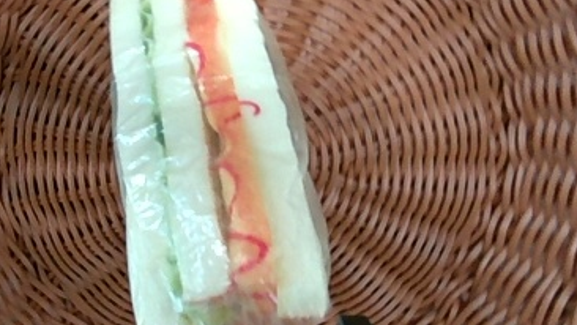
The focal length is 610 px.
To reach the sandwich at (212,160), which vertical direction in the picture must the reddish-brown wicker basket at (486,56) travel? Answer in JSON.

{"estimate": "down"}

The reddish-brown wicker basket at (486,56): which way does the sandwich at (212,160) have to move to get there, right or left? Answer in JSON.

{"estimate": "right"}

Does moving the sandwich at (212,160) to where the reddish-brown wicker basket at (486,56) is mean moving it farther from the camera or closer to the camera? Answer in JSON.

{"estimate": "farther"}

